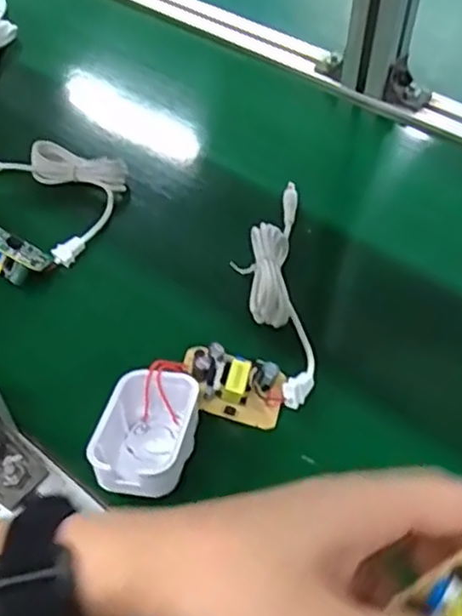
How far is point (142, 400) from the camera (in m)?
0.393
